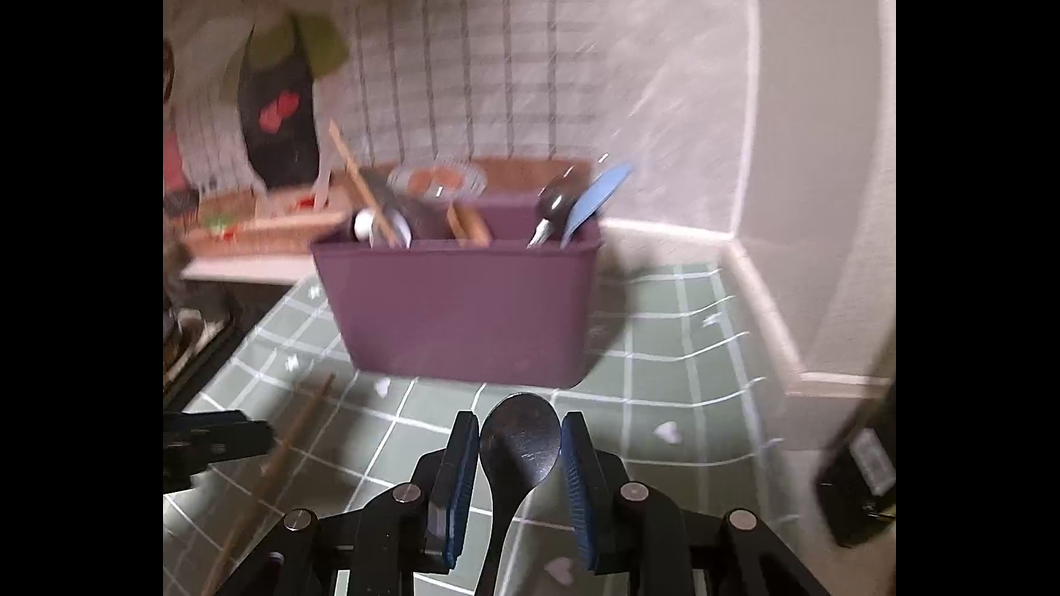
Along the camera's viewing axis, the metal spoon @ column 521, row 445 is 5 inches out.
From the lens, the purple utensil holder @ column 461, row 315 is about 9 inches away.
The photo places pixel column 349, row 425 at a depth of 9 inches.
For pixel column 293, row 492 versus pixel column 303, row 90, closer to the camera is pixel column 293, row 492.
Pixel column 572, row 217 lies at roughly 9 inches from the camera.
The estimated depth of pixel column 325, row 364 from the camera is 11 inches.
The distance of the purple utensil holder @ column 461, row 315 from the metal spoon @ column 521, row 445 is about 4 inches.
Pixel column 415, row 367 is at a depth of 10 inches.
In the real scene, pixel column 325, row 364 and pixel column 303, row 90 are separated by 13 inches, point to point.
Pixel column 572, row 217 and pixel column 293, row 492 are 10 inches apart.
